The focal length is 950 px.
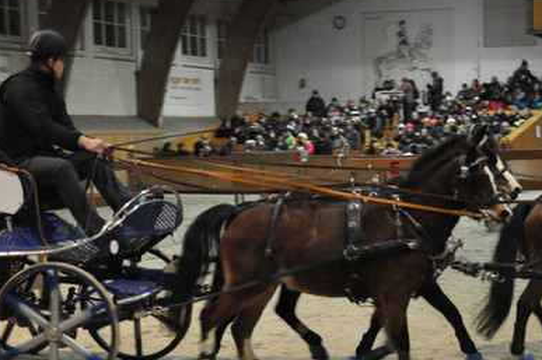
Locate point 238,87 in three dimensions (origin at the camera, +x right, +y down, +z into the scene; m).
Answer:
(-1.00, -2.91, 30.34)

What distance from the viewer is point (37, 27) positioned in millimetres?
23954

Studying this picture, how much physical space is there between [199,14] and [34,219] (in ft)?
80.0

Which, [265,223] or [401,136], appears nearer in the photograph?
[265,223]

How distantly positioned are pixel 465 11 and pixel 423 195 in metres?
26.7

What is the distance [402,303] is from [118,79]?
21.3m

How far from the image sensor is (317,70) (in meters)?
33.9

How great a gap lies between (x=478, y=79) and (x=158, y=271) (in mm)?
26041

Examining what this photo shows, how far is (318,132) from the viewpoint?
2583 cm

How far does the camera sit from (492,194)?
20.0 feet

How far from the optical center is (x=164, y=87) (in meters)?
26.7

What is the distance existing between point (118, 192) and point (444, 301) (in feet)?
7.74

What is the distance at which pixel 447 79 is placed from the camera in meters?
31.8

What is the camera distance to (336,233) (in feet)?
20.2

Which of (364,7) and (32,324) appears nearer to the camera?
(32,324)

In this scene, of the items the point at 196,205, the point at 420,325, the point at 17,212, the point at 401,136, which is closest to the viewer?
the point at 17,212

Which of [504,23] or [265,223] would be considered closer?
[265,223]

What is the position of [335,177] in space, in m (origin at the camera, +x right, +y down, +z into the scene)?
(1.42, -0.06, 20.89)

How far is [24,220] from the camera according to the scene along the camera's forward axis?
634cm

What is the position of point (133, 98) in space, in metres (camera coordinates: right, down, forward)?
(-3.78, -2.24, 26.90)

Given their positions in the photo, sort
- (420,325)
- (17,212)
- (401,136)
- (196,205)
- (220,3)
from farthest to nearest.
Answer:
(220,3), (401,136), (196,205), (420,325), (17,212)

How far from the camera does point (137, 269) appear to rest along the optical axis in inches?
260

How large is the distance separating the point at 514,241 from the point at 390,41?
2635 cm
